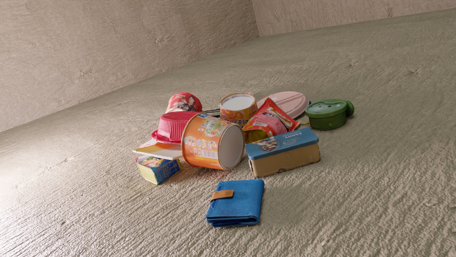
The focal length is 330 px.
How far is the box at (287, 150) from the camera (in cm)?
78.9
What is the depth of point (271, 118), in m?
0.900
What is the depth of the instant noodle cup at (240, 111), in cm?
100.4
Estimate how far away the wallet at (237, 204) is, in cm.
67.2
